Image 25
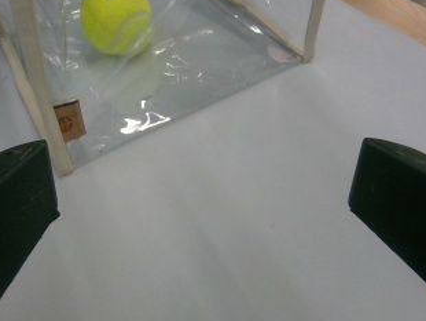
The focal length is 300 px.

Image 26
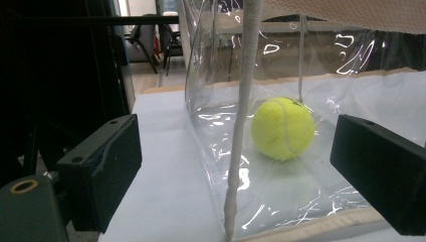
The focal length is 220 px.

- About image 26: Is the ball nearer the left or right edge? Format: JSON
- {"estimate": "right"}
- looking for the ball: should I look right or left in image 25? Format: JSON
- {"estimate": "left"}
